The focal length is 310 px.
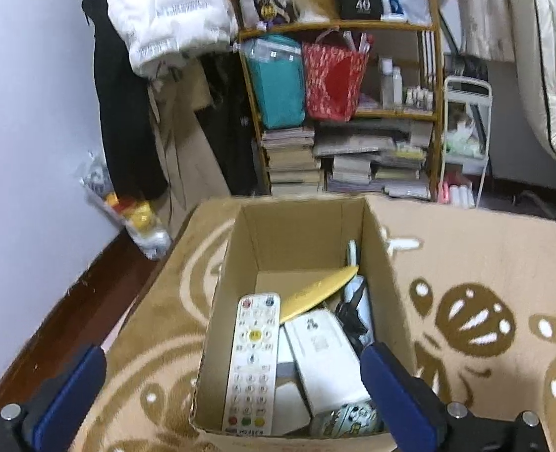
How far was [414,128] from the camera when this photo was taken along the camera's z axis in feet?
3.423

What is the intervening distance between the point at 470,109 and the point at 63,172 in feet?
5.456

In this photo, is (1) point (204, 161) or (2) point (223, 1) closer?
(2) point (223, 1)

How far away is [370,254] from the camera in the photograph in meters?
0.311

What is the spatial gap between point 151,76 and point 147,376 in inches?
34.17

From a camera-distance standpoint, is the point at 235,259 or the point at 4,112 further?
the point at 4,112

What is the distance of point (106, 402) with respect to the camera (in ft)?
0.865

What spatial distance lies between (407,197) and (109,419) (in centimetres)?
117.3

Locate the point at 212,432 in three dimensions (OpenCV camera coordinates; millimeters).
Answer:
(-35, 122, 148)

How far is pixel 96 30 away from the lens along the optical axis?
707mm

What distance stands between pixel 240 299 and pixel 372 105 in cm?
99.1

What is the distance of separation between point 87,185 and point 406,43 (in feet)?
4.363

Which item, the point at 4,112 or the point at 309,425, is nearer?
the point at 309,425

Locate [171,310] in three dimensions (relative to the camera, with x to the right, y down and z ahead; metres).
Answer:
(-0.142, 0.112, 0.381)

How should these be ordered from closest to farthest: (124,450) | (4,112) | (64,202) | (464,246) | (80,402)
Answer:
(80,402) < (124,450) < (464,246) < (4,112) < (64,202)

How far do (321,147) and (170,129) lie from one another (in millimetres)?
542

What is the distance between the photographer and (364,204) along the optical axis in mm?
323

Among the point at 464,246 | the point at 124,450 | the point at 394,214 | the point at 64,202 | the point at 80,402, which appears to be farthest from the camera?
the point at 64,202

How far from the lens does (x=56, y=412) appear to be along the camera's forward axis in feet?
0.172

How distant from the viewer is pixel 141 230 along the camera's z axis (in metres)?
1.086

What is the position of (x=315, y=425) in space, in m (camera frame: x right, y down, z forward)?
(0.035, 0.154, 0.201)

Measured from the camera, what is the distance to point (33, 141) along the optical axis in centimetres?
74.6

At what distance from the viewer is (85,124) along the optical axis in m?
0.943
